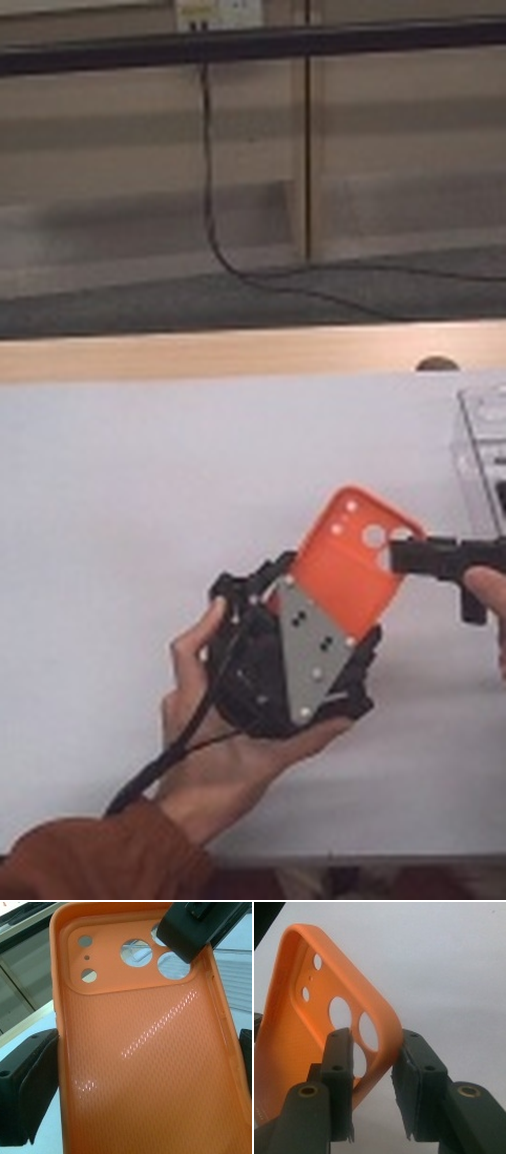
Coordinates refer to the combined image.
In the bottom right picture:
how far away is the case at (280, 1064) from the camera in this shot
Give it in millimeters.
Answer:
156 mm
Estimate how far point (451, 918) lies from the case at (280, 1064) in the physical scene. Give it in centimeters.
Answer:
25.1 cm
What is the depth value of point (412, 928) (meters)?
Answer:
0.324 m
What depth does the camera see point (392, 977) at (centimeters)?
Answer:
30.1 cm
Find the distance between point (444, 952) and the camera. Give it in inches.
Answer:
11.2 in
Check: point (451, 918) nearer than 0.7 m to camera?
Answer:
yep
